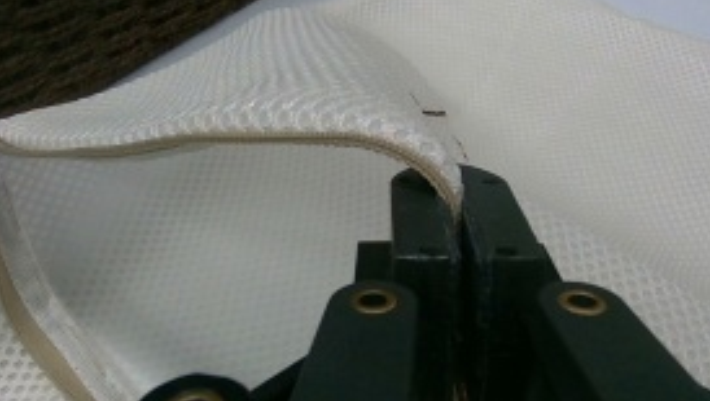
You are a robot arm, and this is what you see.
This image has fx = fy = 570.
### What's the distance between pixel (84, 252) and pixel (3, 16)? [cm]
10.8

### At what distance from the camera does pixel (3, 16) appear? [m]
0.235

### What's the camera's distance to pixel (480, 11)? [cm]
31.4

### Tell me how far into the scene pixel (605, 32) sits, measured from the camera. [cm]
29.3

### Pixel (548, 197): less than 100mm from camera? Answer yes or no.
No.

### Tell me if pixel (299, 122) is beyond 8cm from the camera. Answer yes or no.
Yes.

